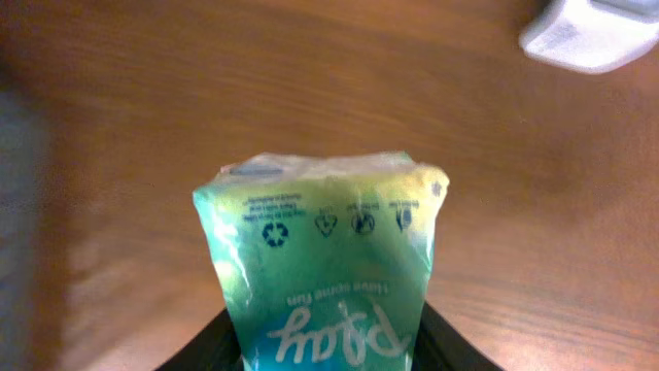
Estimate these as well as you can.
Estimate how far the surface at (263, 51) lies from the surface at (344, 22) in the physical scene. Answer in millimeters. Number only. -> 85
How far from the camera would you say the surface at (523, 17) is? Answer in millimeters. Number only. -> 333
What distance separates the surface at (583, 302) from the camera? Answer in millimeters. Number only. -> 353
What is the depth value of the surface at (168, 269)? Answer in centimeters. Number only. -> 33.2
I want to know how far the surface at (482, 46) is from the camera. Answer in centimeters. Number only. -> 33.4
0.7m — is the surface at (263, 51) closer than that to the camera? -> yes
